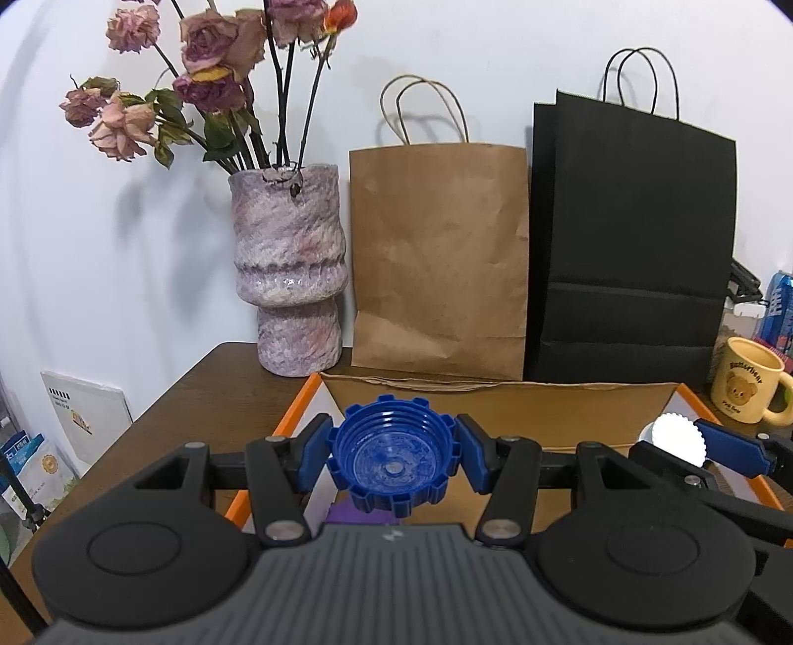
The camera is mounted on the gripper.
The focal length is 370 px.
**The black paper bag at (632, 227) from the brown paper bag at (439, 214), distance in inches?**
Approx. 8.4 inches

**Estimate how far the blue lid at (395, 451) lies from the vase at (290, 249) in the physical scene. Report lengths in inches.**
Approx. 10.9 inches

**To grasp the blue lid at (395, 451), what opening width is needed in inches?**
Approx. 1.9 inches

